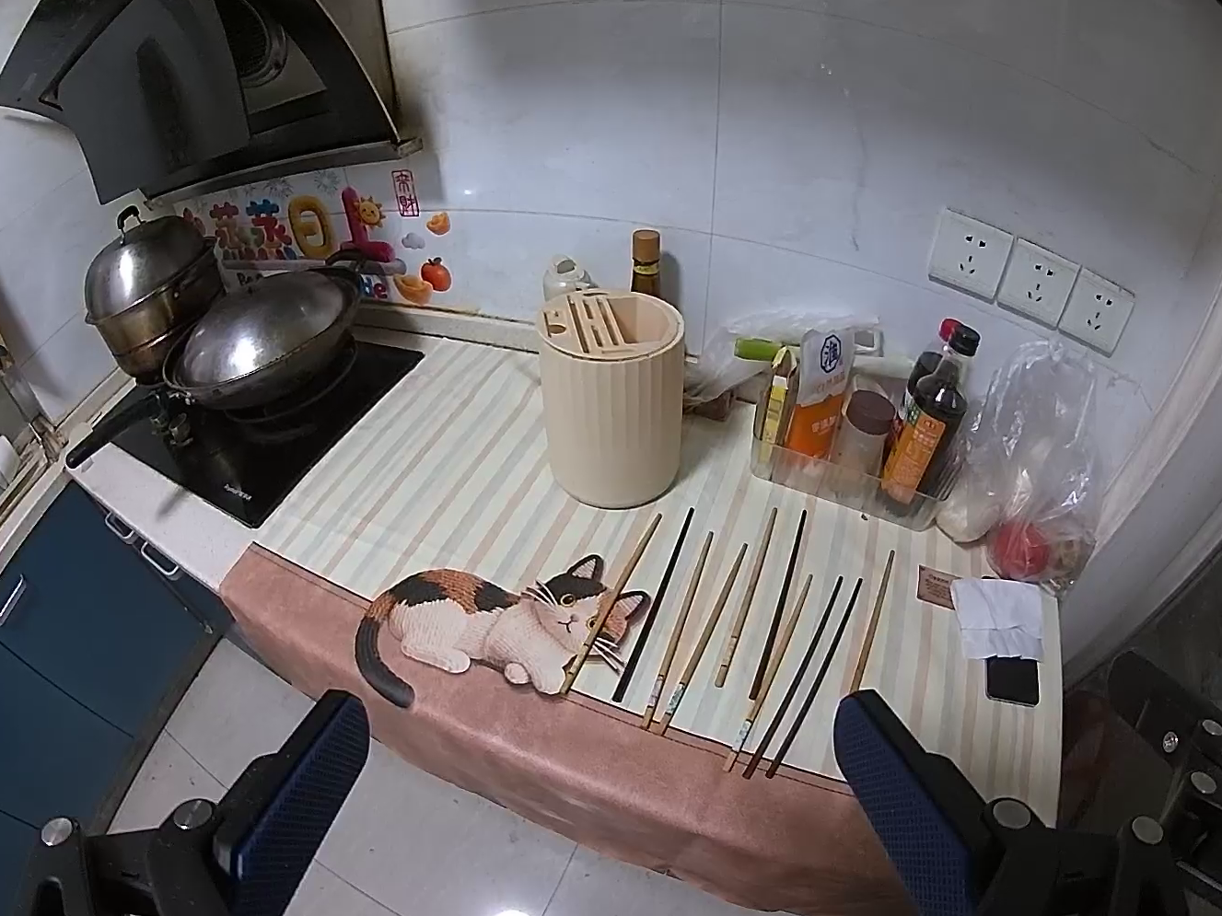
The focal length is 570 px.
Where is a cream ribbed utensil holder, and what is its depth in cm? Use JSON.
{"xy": [611, 405], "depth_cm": 52.0}
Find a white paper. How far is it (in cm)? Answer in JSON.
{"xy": [1000, 617], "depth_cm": 50.0}
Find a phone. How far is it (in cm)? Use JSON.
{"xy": [1012, 682], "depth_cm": 46.0}
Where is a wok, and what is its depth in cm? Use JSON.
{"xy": [261, 345], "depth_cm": 65.4}
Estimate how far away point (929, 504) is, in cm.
56.6
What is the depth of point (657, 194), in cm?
58.6
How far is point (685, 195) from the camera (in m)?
0.573
